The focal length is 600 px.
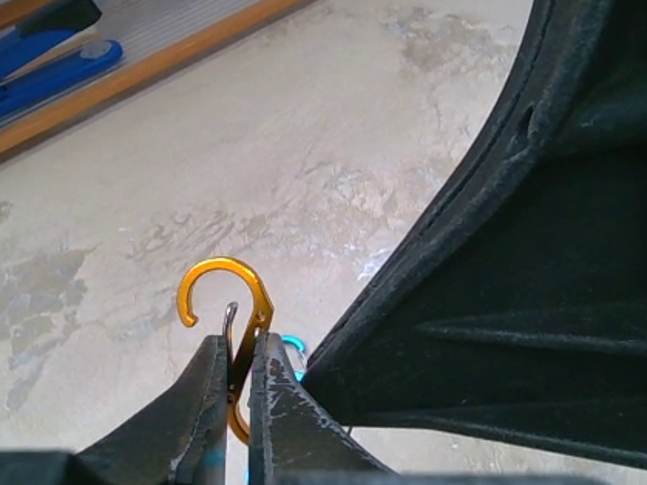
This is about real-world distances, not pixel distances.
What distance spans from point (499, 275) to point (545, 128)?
32 mm

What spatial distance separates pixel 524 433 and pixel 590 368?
0.060 ft

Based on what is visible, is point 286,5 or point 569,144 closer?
point 569,144

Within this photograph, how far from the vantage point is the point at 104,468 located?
66 millimetres

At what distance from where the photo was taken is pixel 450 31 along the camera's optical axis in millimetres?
529

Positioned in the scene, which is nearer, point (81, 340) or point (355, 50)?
point (81, 340)

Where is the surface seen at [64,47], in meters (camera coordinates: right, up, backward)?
(-0.217, 0.163, -0.486)

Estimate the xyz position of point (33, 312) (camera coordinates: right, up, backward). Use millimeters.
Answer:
(-189, -46, -377)

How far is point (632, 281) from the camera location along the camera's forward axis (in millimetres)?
110

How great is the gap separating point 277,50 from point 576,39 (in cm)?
47.0

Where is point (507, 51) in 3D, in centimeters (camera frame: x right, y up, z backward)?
(15.1, 15.8, -50.9)

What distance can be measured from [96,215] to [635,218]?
0.385 m

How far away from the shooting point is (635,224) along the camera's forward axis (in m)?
0.105

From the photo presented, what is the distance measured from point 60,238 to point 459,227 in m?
0.370

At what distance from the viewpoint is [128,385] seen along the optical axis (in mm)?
345

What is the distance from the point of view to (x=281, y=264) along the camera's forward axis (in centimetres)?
39.1

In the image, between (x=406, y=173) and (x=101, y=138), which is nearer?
(x=406, y=173)

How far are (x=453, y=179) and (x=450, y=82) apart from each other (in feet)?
1.268

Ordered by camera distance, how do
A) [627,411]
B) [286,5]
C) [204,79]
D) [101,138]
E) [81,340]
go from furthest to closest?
[286,5], [204,79], [101,138], [81,340], [627,411]

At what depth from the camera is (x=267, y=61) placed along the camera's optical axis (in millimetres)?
519

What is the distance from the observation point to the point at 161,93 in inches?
19.69

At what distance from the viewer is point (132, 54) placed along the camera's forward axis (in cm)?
51.5

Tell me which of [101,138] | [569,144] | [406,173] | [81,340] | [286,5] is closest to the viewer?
[569,144]
